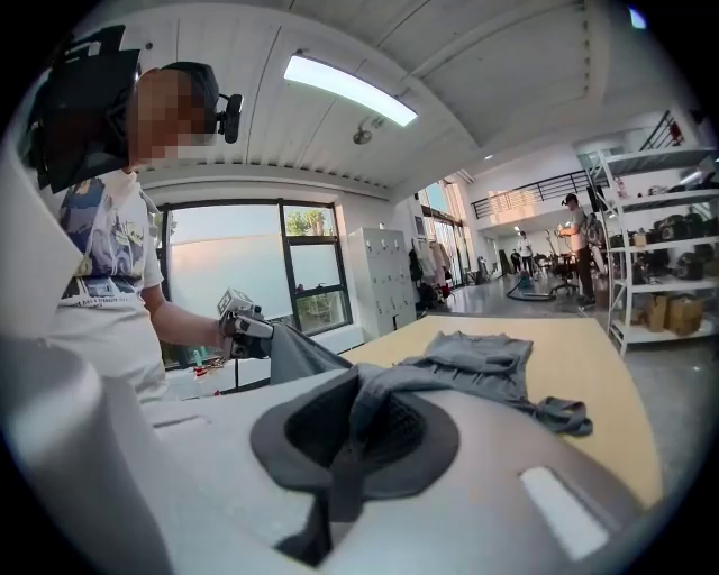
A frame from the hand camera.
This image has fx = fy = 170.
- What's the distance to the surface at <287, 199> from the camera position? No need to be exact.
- Approximately 239 cm.
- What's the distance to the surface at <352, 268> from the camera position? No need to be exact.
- Approximately 266 cm.
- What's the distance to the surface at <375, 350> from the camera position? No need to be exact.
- Approximately 75 cm.
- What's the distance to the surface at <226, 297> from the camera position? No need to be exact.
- Approximately 34 cm.
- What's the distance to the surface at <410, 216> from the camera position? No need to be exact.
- Approximately 371 cm.
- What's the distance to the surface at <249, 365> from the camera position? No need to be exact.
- Approximately 174 cm.
